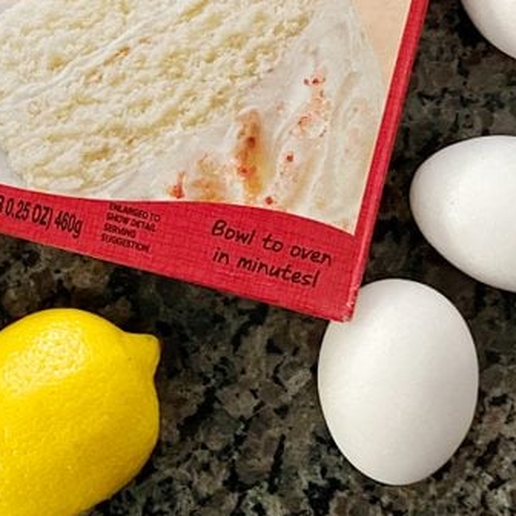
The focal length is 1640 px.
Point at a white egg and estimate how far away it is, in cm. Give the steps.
Location: (398, 381)
Edges: (393, 484), (403, 280)
Apparent size = √((403 - 393)² + (484 - 280)²) = 204 px
Physical size ≈ 6.0 cm
Depth = focal length · physical size / apparent size = 1640 · 6.0 / 204 = 48.2 cm
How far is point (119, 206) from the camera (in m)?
0.484
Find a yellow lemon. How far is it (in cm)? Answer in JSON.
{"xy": [40, 423], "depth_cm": 46.3}
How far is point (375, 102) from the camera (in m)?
0.481
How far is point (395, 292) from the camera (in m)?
0.488
